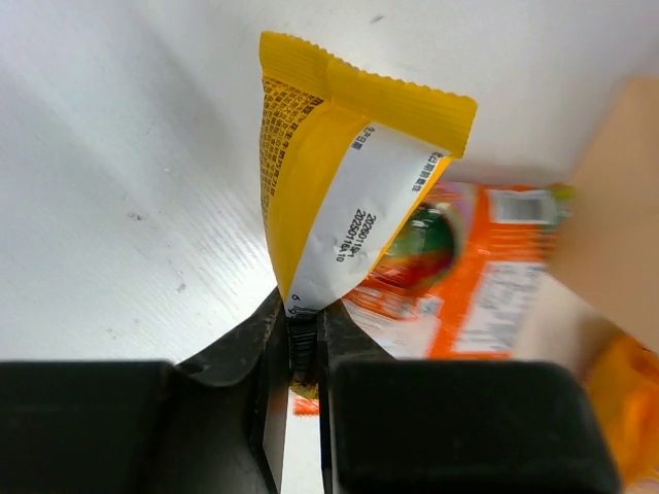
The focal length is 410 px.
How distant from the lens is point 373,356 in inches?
3.26

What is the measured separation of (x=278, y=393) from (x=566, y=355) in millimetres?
276

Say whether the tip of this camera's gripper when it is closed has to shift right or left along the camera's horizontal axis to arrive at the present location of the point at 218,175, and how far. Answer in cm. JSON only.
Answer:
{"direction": "left", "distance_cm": 4.4}

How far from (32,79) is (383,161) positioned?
15.7 cm

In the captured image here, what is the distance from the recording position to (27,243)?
193 millimetres

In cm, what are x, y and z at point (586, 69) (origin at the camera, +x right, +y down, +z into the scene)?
(13.5, -9.2, 20.3)

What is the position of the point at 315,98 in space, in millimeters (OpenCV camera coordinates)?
(-2, -42, 112)

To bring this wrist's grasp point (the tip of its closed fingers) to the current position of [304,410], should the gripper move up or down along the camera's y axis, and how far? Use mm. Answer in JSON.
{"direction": "down", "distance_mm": 83}

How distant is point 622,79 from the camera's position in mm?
209

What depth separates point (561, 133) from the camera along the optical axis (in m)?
0.216

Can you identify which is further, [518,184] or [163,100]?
[518,184]

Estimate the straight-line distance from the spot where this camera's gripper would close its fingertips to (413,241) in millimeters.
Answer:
73

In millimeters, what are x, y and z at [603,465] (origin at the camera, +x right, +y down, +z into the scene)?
(20, 15, 29)

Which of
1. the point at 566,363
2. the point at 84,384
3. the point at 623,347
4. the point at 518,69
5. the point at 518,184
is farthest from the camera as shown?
the point at 566,363

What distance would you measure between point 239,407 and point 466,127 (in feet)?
0.243

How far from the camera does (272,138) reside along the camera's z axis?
115 mm

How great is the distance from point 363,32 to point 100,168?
134 millimetres

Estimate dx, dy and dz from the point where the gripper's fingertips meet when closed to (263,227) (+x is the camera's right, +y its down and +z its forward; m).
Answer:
(-0.025, -0.029, 0.062)

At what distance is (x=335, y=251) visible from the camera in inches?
4.23

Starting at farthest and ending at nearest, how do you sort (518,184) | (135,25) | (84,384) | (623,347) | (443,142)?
(623,347)
(518,184)
(135,25)
(443,142)
(84,384)

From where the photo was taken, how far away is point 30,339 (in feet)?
0.709

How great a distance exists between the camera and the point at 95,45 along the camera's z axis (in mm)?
163

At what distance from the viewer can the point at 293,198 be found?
10.8 cm

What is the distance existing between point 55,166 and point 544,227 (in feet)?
0.780

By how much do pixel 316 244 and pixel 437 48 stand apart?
0.438 feet

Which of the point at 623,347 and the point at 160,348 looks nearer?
the point at 160,348
